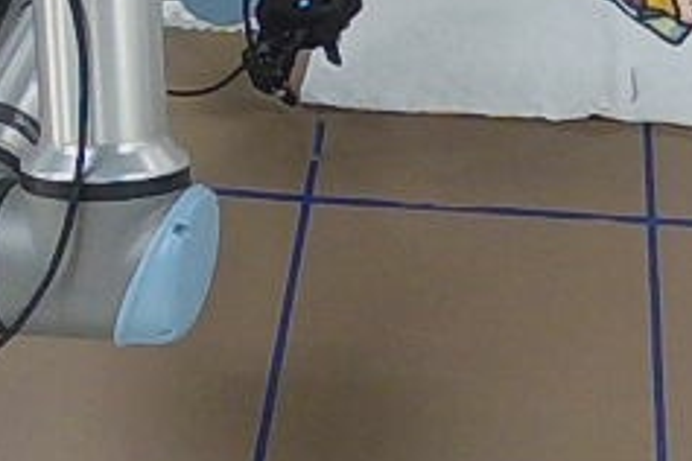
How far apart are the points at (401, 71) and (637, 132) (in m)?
0.308
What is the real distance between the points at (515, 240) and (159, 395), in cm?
42.1
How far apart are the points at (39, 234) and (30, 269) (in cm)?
2.5
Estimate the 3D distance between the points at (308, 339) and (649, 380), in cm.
36.2
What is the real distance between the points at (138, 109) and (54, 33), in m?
0.072
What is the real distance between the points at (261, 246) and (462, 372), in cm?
27.8
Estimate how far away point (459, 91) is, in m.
1.350
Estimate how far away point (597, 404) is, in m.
1.103
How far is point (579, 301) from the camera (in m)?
1.177
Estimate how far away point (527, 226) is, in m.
1.233
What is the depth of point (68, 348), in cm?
114.1
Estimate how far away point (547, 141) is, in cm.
130.2
